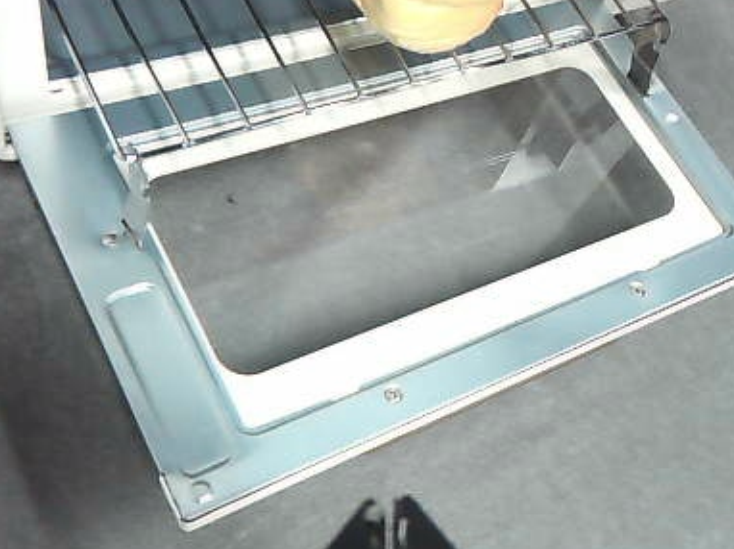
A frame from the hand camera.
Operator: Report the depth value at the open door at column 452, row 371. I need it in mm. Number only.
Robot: 319
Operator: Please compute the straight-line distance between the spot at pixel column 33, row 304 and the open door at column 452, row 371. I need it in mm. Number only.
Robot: 161
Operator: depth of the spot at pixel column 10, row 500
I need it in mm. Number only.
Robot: 299
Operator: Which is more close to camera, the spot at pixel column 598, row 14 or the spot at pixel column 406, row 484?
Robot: spot at pixel column 406, row 484
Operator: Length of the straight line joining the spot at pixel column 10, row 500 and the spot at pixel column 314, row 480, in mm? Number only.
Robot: 105
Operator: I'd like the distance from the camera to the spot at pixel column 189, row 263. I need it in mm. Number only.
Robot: 361
